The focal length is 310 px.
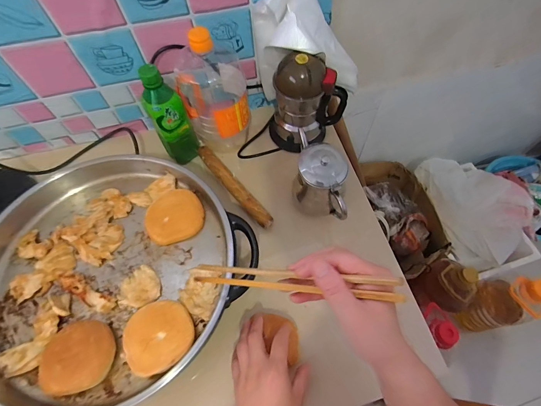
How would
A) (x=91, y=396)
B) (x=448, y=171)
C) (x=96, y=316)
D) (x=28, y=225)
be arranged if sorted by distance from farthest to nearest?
(x=448, y=171) > (x=28, y=225) > (x=96, y=316) > (x=91, y=396)

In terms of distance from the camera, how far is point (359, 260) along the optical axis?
279 millimetres

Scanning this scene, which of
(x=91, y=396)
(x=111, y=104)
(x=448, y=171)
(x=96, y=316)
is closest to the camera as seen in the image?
(x=91, y=396)

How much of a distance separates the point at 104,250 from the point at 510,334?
1.587m

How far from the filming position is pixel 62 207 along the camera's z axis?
532 mm

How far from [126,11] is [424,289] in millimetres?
1029

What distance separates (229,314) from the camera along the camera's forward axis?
0.514 m

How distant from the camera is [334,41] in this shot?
0.557m

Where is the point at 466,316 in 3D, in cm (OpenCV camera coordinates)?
(69.8, 40.0, 106.5)

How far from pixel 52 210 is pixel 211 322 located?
1.115ft

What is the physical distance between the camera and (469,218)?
1.066 metres

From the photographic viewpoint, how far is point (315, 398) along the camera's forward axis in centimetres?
46.5

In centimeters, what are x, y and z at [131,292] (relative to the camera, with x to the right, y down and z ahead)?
(-20.3, 13.1, 46.7)

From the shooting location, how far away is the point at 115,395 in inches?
16.20

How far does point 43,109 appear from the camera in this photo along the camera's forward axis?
1.949ft

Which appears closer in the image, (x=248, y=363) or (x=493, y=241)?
(x=248, y=363)

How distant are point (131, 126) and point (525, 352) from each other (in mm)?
1704

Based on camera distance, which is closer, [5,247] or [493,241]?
[5,247]

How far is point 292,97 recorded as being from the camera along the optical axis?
1.818ft

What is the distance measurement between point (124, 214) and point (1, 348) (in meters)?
0.233

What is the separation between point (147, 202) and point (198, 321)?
0.215 metres

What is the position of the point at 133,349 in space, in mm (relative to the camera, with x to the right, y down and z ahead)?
(-180, 194, 421)
